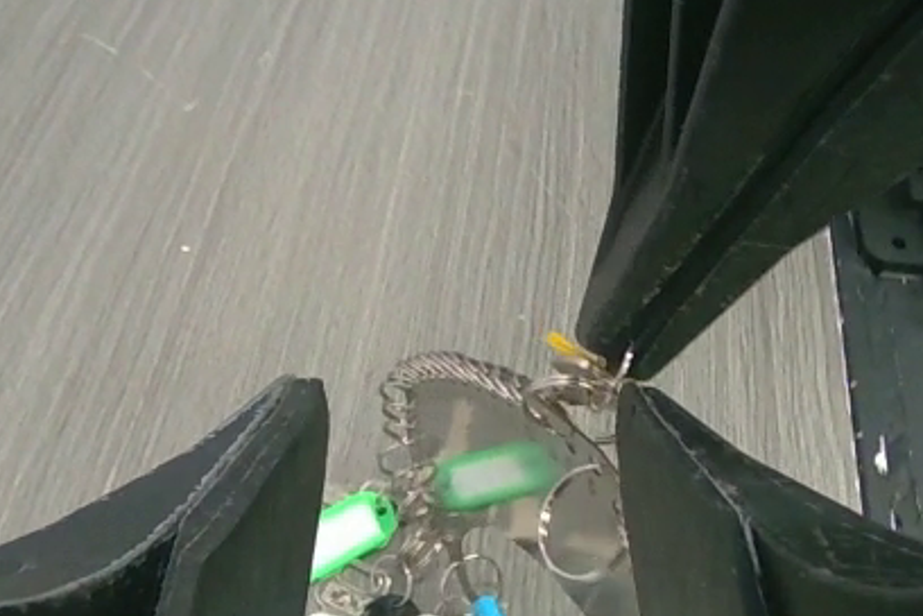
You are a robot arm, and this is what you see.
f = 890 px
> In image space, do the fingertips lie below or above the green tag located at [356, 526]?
Above.
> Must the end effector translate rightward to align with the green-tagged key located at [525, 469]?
Yes.
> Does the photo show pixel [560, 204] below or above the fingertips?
Above.
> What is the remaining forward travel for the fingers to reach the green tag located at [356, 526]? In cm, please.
4.7 centimeters.
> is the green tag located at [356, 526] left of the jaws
Yes.
